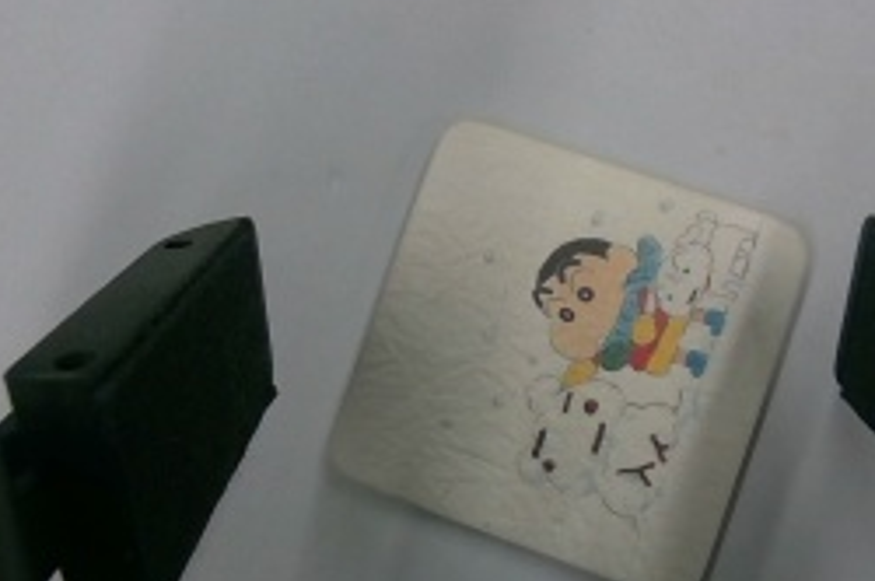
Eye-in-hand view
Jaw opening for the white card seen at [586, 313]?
2.4 in
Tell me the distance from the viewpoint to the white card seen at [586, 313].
4.5 in
